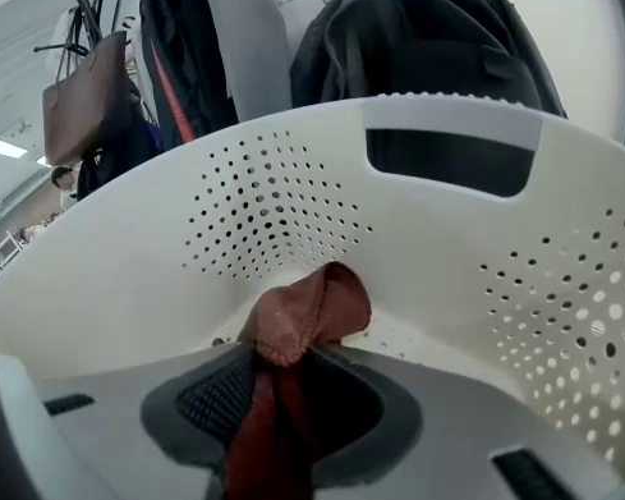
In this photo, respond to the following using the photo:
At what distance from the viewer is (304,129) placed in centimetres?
10.0

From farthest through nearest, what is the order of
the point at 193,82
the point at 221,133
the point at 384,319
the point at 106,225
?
the point at 193,82 > the point at 384,319 > the point at 221,133 > the point at 106,225

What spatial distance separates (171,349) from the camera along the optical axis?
11.6 centimetres

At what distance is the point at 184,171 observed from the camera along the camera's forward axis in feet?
0.318

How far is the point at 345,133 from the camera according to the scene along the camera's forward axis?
0.089 metres

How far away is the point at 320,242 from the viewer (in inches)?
5.93

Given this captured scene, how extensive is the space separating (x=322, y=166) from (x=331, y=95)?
22.4 centimetres

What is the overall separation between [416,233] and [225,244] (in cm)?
12.5

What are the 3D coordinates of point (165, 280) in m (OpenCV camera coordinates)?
(-0.096, 0.021, 0.104)

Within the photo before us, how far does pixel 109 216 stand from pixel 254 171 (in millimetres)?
100

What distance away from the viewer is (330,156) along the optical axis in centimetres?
10.2

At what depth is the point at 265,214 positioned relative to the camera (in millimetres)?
155

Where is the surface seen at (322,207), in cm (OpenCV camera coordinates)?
(0.7, -2.8, 12.7)

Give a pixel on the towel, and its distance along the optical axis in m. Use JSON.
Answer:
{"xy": [306, 311], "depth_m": 0.109}

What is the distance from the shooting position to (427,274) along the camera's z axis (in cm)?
10.2

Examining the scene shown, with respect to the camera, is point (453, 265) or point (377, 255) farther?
point (377, 255)

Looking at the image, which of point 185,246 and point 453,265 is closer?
point 453,265

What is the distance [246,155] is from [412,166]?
157mm

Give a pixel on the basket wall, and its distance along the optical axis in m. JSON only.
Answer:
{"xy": [295, 201], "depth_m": 0.139}
